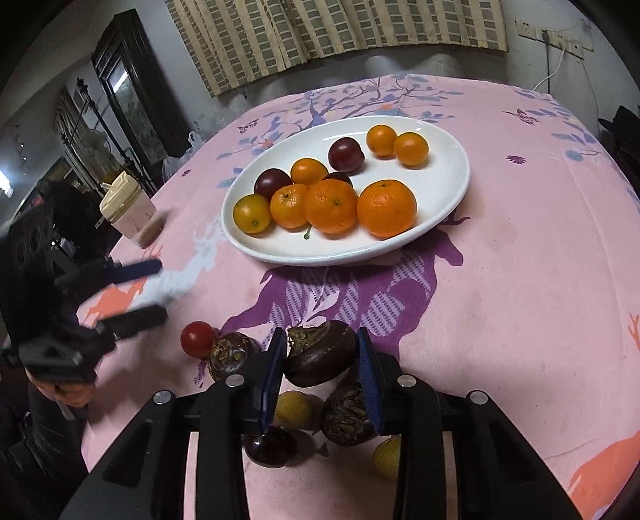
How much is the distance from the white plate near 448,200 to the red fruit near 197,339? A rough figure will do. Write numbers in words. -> Twenty-two centimetres
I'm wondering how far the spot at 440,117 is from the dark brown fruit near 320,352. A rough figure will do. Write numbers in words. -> Thirty-nine centimetres
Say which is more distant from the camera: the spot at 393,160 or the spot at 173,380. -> The spot at 393,160
